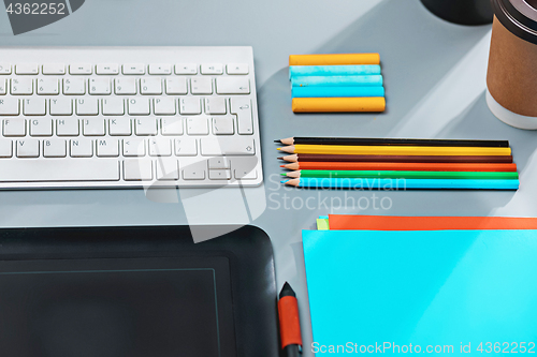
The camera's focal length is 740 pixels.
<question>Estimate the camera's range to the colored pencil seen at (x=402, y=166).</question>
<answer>Approx. 0.548 m</answer>
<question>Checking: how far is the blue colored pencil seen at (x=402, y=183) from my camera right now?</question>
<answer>Approx. 0.547 m</answer>
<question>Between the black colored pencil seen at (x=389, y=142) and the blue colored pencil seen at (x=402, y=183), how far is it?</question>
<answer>Approx. 0.034 m</answer>
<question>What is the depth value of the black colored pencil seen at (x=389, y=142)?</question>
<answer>Approx. 0.557 m</answer>
